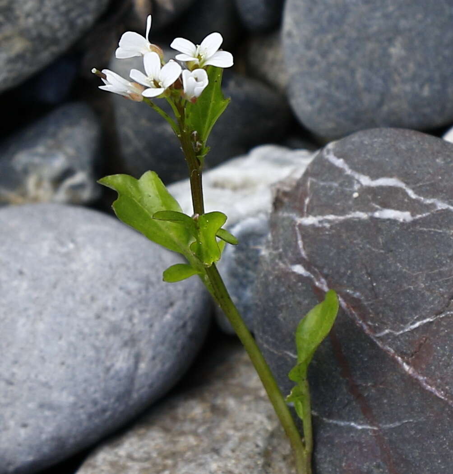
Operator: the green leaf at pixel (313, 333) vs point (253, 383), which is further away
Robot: Of the two, the green leaf at pixel (313, 333) and point (253, 383), the farther is point (253, 383).
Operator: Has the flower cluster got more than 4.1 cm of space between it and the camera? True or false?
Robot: True
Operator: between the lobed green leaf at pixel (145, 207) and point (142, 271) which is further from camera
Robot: Comparing how far the lobed green leaf at pixel (145, 207) and point (142, 271) are from the camera, the farther is point (142, 271).
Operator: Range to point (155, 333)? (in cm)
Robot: Looking through the camera, point (155, 333) is about 14.9 cm away.
